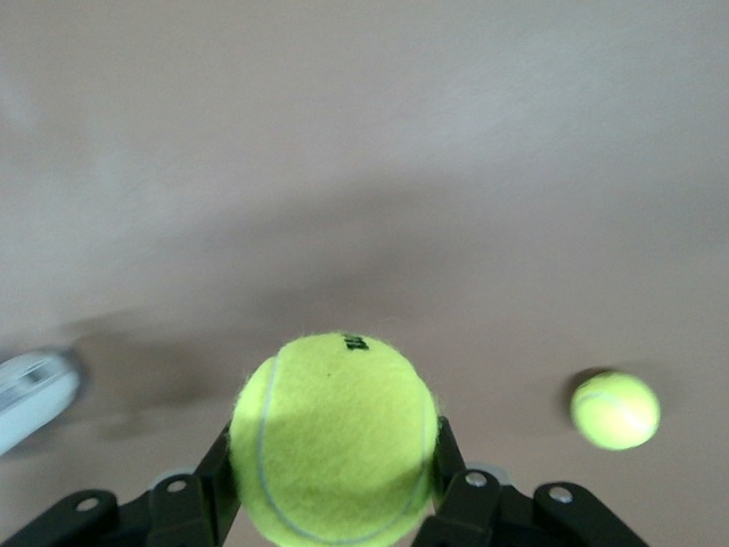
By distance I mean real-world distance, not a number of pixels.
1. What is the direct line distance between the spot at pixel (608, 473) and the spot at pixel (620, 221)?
266 mm
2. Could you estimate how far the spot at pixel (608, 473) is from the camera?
457 mm
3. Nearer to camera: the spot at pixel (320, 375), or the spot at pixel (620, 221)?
the spot at pixel (320, 375)
